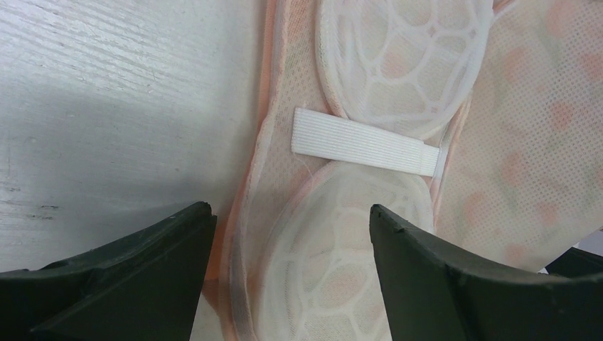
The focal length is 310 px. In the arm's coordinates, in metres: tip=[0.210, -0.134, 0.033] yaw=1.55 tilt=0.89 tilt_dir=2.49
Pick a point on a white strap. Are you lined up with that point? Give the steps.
White strap: at (331, 138)
Going straight down, the gripper lands at: (266, 198)
Offset right in the image ~ 0.041 m
Offset up in the image ~ 0.031 m
Image right, in the arm's axes = (cos(yaw), sin(yaw)) = (cos(1.55), sin(1.55)) = (0.021, 1.000)
Image up, in the arm's axes = (-sin(yaw), cos(yaw)) = (-1.000, 0.021)
Move = offset right * image right + offset up * image up = 0.041 * (0.021, 1.000) + 0.031 * (-1.000, 0.021) = (-0.030, 0.042) m
Target = tip + move = (0.210, -0.134) + (-0.030, 0.042) = (0.180, -0.092) m
Distance to move = sqrt((-0.030)**2 + 0.042**2) = 0.052 m
Lined up (within 0.02 m)? 0.052 >= 0.02, so no
